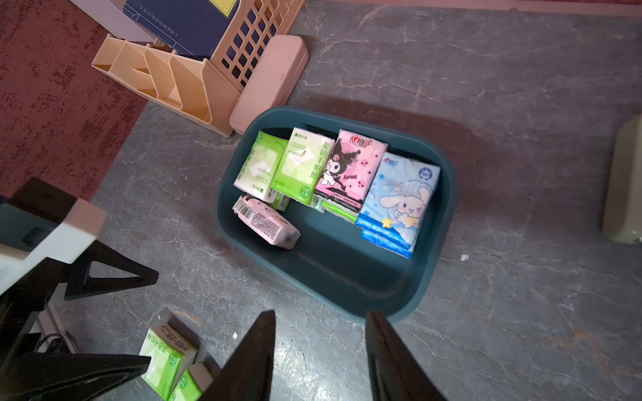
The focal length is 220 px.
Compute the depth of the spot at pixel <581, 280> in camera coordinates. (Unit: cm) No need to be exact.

It's 19 centimetres away.

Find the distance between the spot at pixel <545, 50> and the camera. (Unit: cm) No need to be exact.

25 centimetres or so.

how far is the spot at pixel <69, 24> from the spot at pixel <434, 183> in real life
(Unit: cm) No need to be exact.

Somewhere around 67 centimetres.

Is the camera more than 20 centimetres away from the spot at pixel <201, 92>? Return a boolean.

True

